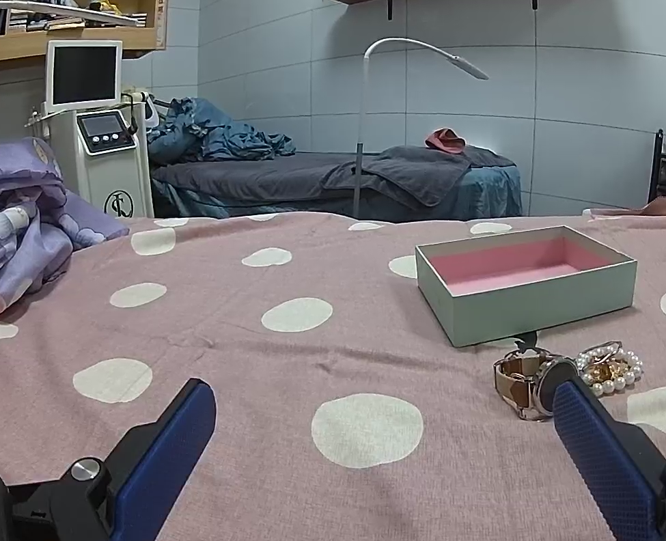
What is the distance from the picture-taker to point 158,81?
8.391 ft

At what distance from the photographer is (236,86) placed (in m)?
2.51

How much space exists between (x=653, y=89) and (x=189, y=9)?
9.695ft

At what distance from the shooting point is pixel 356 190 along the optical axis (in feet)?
3.43

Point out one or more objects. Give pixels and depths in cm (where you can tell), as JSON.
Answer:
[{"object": "machine", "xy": [100, 126], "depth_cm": 132.8}, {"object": "pink polka-dot bed cover", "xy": [315, 434], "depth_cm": 24.5}, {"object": "rose-gold watch", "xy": [533, 376]}, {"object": "pearl bracelet", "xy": [615, 376]}]

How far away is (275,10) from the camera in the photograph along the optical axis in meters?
2.12

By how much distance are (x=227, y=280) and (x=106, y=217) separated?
32.1 cm

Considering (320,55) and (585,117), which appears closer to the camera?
(585,117)

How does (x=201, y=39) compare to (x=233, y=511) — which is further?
(x=201, y=39)

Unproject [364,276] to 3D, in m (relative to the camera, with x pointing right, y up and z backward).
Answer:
(0.037, -0.008, -0.500)

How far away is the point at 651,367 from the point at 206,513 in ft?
1.05

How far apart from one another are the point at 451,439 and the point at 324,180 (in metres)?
1.08

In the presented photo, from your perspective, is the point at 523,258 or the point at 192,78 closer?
the point at 523,258

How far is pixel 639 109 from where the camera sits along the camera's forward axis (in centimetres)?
112.9

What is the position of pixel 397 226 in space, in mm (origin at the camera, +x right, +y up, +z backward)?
(105, 72, -680)

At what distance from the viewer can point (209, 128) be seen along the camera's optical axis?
6.458 ft

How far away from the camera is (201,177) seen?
1.70m

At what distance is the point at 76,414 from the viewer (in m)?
0.25
